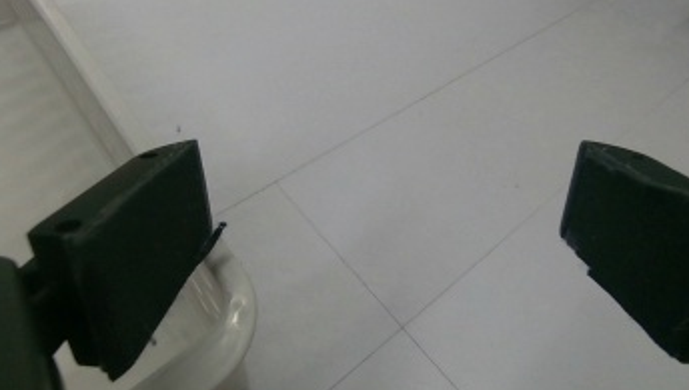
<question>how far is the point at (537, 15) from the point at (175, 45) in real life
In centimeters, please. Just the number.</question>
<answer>25.5</answer>
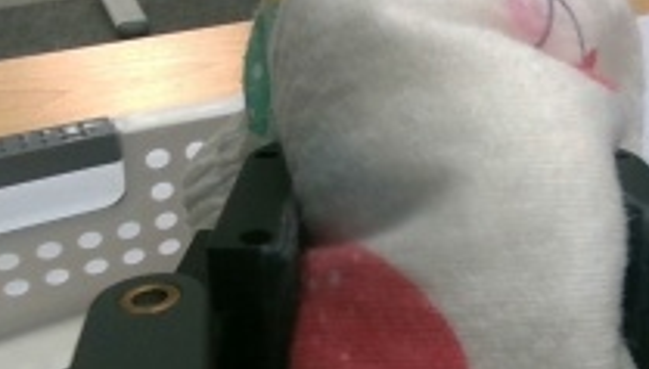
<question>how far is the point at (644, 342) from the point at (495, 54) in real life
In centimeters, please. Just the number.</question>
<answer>4.2</answer>
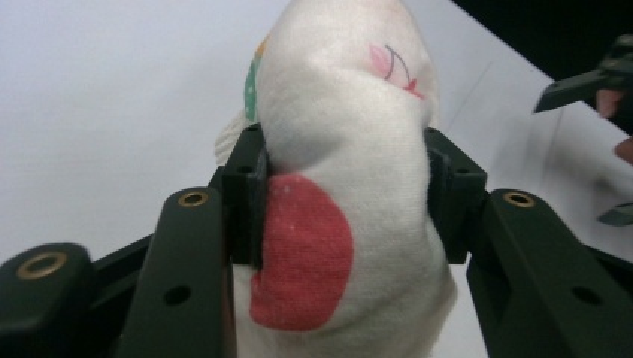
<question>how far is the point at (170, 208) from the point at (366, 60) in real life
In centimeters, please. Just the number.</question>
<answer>6.2</answer>
